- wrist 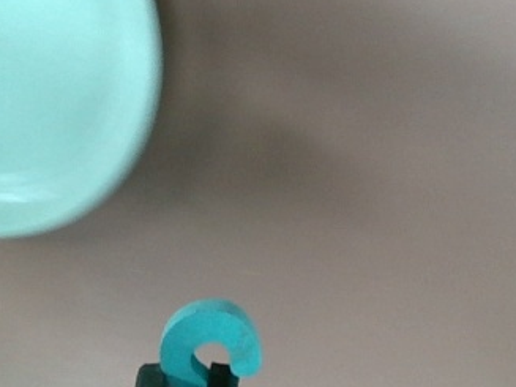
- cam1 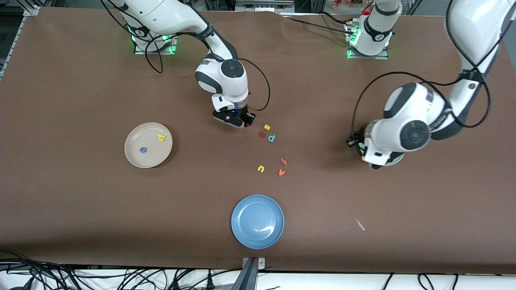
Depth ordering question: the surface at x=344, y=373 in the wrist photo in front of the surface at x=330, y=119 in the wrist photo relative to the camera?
No
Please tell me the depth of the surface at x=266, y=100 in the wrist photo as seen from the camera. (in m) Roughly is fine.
0.28 m
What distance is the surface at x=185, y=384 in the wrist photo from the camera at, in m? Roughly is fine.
0.16 m
